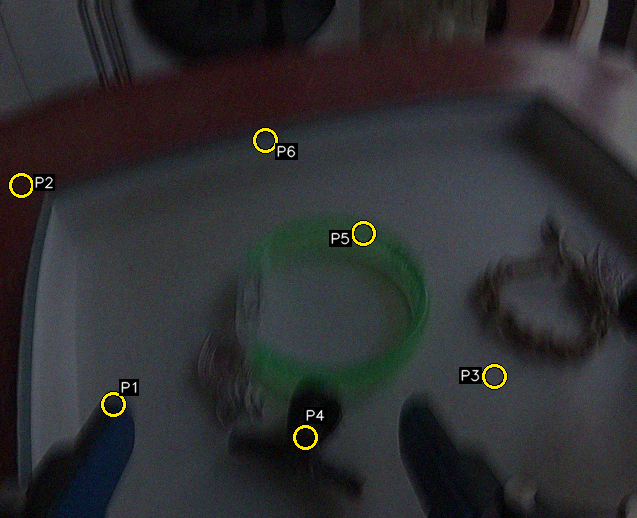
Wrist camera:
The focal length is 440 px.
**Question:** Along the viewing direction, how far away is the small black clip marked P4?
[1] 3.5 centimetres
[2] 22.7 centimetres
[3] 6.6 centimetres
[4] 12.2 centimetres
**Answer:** 4

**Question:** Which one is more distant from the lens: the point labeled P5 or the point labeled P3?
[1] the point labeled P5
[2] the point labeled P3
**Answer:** 1

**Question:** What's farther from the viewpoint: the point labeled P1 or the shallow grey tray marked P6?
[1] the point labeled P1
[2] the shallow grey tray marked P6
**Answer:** 2

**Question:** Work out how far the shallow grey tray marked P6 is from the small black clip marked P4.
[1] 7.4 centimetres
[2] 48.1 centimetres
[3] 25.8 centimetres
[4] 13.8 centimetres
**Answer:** 4

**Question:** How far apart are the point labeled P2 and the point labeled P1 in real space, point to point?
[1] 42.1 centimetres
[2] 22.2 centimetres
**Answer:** 2

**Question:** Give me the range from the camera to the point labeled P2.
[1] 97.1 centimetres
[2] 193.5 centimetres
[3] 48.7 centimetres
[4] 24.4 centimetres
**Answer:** 4

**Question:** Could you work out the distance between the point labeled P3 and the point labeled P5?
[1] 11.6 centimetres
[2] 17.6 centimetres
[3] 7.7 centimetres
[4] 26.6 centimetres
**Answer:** 3

